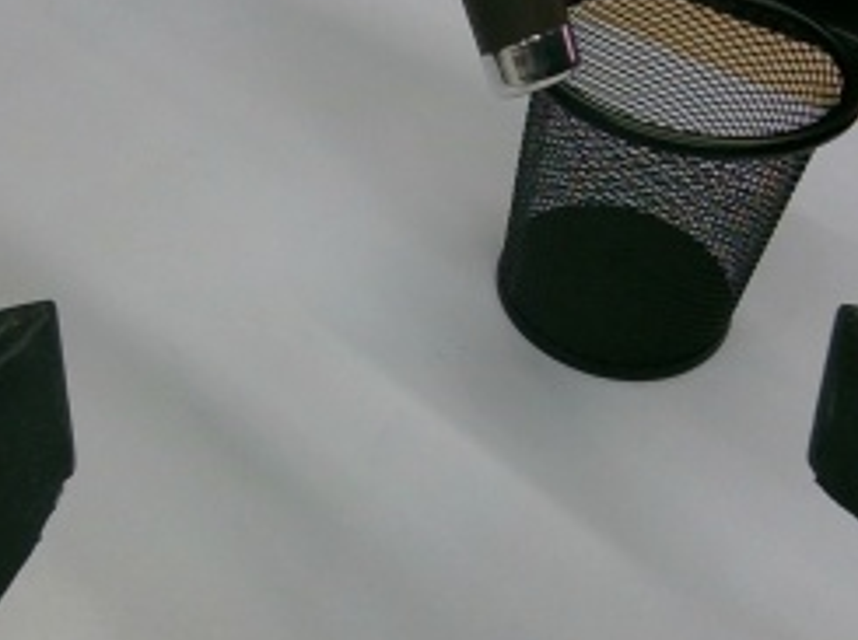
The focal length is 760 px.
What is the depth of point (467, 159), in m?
0.332
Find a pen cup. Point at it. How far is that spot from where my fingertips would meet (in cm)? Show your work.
Where the fingertips would meet: pixel (430, 322), depth ≈ 11.2 cm
Pen cup: pixel (674, 138), depth ≈ 18.0 cm
Forward = object depth - fingertip depth = 18.0 - 11.2 = 6.8 cm
Right of the fingertips ≈ 6.3 cm
Down from the fingertips ≈ -4.0 cm
Distance = √(forward² + right² + down²) = √(6.8² + 6.3² + (-4.0)²) = 10.1 cm
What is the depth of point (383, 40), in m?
0.401
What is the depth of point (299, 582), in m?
0.205
